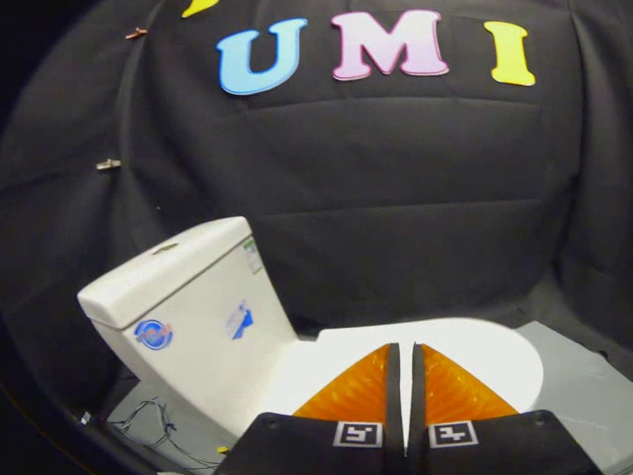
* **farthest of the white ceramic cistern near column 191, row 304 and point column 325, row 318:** point column 325, row 318
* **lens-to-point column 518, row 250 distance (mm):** 838
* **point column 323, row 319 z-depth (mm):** 1025
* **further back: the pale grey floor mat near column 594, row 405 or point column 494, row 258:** point column 494, row 258
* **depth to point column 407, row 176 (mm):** 814
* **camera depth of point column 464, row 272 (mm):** 889
